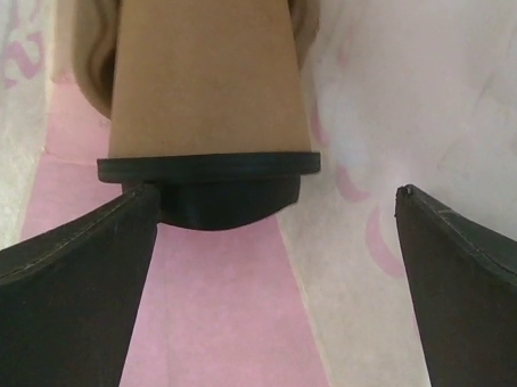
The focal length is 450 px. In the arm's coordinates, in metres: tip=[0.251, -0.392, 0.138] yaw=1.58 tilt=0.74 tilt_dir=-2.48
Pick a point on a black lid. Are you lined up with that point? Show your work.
Black lid: pixel (227, 191)
Going straight down, the gripper lands at: (291, 185)
Gap right in the image ≈ -0.014 m
Gap up in the image ≈ 0.001 m
Image right, in the arm's axes = (cos(yaw), sin(yaw)) = (cos(1.58), sin(1.58)) = (-0.009, 1.000)
Image up, in the arm's axes = (-sin(yaw), cos(yaw)) = (-1.000, -0.009)
Move = gap right · image right + gap up · image up = -0.014 · (-0.009, 1.000) + 0.001 · (-1.000, -0.009) = (-0.001, -0.014) m
New position = tip + move = (0.251, -0.392) + (-0.001, -0.014) = (0.250, -0.406) m
Distance to move = √((-0.001)² + (-0.014)²) = 0.014 m
Lined up (within 0.02 m)? 0.014 < 0.02, so yes
